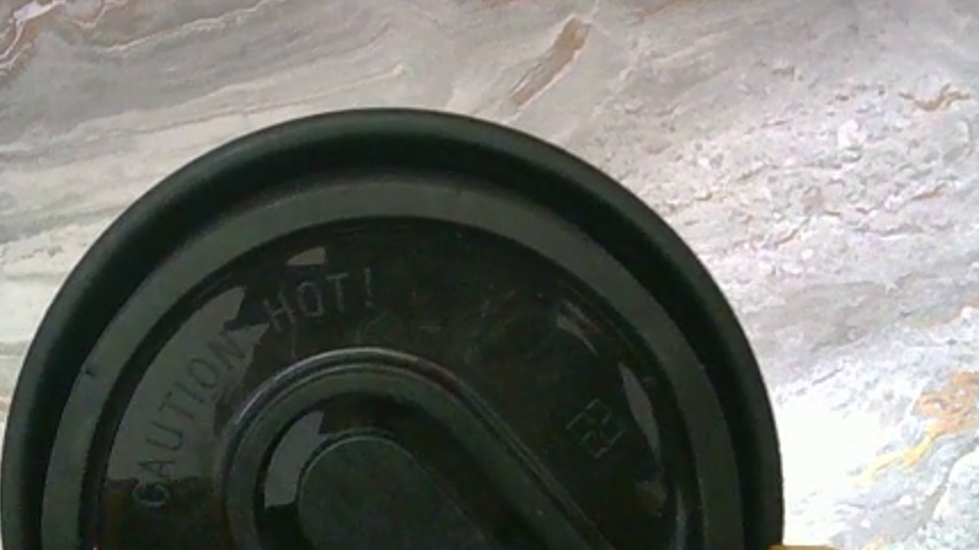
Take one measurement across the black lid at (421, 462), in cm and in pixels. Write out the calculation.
Actual size ≈ 8.4 cm
Edge pixels: (5, 462), (777, 462)
Size in pixels = 777 - 5 = 772 px
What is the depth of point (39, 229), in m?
0.196
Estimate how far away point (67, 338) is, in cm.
9.7
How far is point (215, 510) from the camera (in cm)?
9.0
